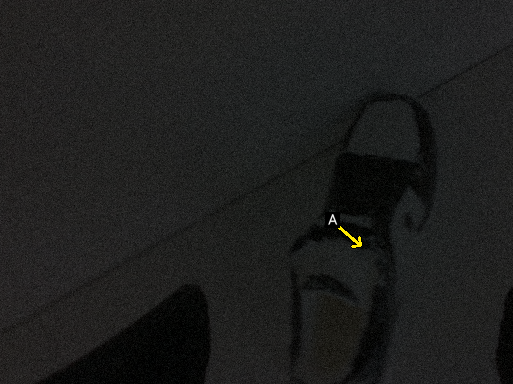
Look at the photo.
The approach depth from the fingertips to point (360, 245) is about 3.3 inches.
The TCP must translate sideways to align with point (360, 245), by 0.3 inches to the right.
